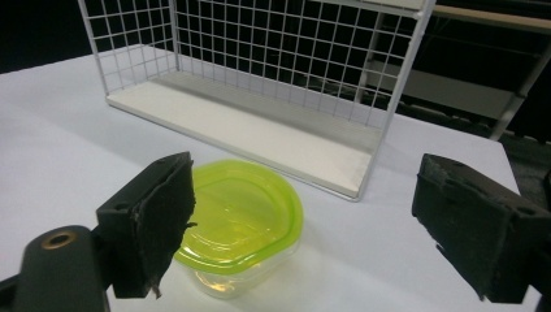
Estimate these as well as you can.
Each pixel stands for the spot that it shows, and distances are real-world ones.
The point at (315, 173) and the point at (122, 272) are 267 millimeters apart.
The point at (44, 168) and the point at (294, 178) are 274 millimeters apart.
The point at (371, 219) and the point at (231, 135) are 197 millimeters apart.
